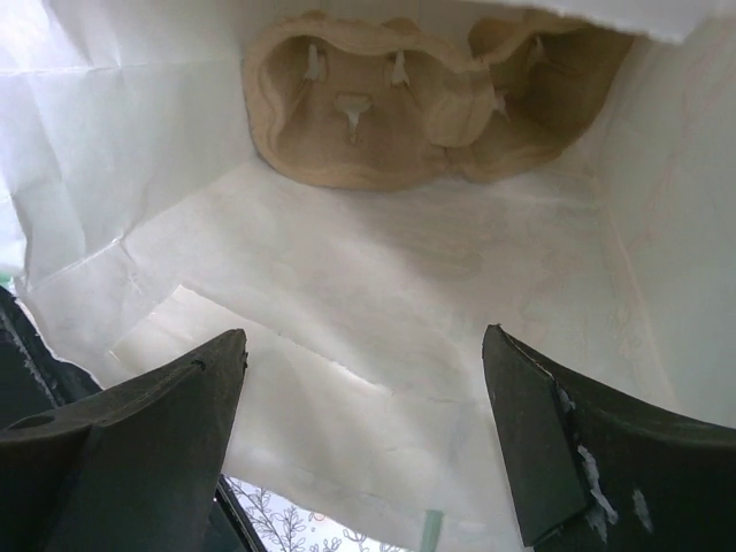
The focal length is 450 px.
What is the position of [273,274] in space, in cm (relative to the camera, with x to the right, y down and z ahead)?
(-4.0, -0.3, 19.0)

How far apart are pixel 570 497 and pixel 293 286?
0.13 metres

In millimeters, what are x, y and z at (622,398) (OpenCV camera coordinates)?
(50, 23, 88)

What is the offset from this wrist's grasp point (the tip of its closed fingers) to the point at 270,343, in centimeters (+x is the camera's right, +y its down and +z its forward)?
(-3.4, 0.4, 1.6)

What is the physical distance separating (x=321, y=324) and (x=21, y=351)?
0.27m

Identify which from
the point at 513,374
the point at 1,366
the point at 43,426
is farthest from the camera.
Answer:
the point at 1,366

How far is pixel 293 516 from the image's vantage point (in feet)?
1.07

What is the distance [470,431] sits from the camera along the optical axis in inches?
5.89

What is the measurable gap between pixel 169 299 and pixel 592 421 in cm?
14.1

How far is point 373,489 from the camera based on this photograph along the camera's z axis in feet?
0.45

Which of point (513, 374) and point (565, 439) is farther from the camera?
point (513, 374)

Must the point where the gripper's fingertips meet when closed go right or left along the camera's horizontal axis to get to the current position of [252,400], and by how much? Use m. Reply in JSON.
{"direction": "left", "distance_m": 0.037}

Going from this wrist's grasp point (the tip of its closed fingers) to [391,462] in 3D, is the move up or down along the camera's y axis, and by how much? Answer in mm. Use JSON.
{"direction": "down", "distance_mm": 38}

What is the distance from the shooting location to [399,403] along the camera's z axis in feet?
0.52

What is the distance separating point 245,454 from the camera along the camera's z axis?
137 mm

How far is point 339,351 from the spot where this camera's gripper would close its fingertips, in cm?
2.4

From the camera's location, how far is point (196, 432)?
4.17 inches

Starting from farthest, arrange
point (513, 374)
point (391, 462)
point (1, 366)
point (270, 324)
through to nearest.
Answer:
1. point (1, 366)
2. point (270, 324)
3. point (391, 462)
4. point (513, 374)

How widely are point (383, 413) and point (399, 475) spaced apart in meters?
0.02

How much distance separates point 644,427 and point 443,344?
0.11 metres

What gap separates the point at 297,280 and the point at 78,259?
0.08 m

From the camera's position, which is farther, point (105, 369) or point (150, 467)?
point (105, 369)

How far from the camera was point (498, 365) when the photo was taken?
0.13 m

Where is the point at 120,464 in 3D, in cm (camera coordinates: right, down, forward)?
(-4.1, 3.0, 7.4)

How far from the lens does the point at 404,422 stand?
153mm

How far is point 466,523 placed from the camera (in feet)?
0.42

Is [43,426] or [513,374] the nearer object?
[43,426]
